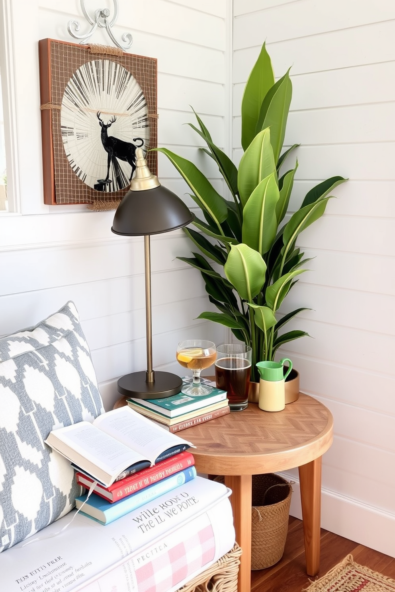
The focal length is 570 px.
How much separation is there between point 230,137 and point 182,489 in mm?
1531

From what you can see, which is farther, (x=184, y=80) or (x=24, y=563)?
(x=184, y=80)

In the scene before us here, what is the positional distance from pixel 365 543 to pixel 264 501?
0.41 meters

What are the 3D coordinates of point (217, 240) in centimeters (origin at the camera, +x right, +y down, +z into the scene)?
(9, -24, 244)

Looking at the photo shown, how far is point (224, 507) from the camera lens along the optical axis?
4.76 ft

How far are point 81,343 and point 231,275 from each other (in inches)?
22.4

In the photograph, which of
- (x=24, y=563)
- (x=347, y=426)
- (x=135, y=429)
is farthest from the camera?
(x=347, y=426)

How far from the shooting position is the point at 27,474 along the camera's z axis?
130cm

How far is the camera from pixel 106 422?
1542 millimetres

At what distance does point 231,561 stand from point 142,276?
3.53 feet

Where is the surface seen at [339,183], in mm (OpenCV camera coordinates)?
(504, -400, 2033)

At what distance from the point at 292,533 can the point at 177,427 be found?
0.89 m

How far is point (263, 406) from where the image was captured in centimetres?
195

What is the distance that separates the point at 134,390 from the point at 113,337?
10.7 inches

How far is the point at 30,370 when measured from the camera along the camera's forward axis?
55.5 inches

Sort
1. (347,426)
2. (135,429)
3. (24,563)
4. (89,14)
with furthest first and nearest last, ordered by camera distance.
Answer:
(347,426) → (89,14) → (135,429) → (24,563)

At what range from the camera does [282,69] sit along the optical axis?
2221 mm

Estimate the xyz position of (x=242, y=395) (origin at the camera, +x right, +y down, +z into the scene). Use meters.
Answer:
(0.15, 0.34, 1.94)

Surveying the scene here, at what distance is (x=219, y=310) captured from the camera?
2.48 metres

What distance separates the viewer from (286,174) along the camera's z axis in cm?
203

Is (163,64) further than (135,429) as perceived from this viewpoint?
Yes

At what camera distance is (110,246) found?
204 centimetres

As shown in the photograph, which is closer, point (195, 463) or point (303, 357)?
point (195, 463)
